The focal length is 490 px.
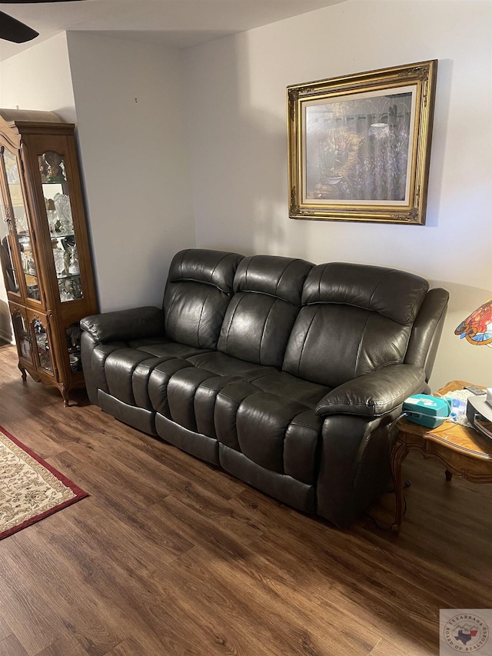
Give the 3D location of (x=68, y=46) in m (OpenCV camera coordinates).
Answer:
(-1.17, -1.85, 3.24)

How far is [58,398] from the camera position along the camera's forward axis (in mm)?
3756

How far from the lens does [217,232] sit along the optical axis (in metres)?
3.98

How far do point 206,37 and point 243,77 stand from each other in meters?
0.38

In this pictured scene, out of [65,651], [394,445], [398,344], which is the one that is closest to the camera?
[65,651]

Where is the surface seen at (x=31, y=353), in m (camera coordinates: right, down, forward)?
(-1.67, 0.20, 3.86)

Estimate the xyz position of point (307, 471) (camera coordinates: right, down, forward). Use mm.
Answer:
(275, 636, 2195)

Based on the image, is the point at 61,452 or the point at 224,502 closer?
the point at 224,502

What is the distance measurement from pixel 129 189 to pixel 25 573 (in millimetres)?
2663

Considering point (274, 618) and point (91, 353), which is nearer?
point (274, 618)

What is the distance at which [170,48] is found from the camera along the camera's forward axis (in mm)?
3746

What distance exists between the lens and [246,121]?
11.5 feet

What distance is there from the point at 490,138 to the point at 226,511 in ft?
7.28

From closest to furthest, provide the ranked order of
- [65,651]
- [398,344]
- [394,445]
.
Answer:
[65,651]
[394,445]
[398,344]

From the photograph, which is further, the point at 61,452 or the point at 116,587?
the point at 61,452

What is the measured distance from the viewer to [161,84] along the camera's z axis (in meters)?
3.76

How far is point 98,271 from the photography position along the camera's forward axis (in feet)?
11.9

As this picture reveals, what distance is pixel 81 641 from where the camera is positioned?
68.8 inches

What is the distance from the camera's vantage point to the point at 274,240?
3539 millimetres

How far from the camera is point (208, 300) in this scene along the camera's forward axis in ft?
11.4

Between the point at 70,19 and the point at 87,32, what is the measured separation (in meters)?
0.30

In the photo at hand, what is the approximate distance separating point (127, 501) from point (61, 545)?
1.26 feet

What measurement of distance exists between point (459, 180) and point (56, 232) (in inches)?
102
